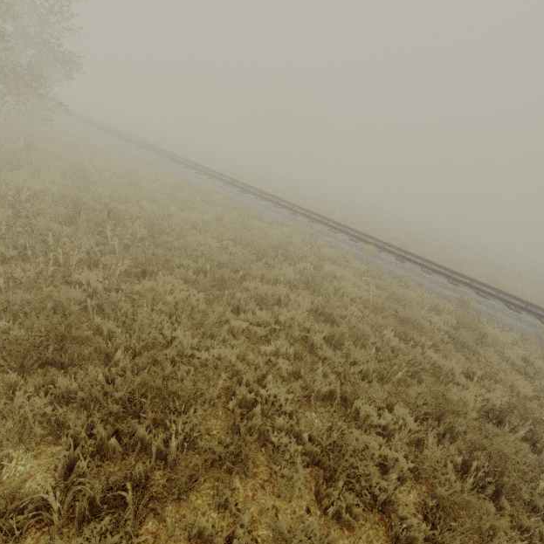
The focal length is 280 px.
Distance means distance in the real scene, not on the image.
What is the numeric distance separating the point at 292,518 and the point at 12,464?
270cm

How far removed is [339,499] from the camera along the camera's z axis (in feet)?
10.00

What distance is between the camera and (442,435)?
4.51 m

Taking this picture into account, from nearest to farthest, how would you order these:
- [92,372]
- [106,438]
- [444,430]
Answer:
[106,438] < [92,372] < [444,430]

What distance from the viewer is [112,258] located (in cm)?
526

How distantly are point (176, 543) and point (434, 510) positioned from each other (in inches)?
111

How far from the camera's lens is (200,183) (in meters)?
14.5

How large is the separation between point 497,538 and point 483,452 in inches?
55.9

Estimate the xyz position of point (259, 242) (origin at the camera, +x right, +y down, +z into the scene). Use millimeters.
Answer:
(-372, -900, 8382)

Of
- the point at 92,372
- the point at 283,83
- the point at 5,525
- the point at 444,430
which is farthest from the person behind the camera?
the point at 283,83

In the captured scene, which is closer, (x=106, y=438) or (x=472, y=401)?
(x=106, y=438)

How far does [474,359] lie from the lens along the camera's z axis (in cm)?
650

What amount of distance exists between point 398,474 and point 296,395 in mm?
1519

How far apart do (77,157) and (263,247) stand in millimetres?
10572

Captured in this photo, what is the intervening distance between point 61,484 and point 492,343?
995 centimetres

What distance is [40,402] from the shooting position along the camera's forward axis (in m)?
2.64

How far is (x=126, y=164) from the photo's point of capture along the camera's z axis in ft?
44.9

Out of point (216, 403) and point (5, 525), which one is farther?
point (216, 403)

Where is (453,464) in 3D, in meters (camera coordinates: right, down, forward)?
(2.54, 2.68, 3.94)

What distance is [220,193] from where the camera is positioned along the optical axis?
13976 mm

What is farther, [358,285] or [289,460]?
[358,285]

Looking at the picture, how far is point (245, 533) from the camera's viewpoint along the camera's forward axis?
2479 mm
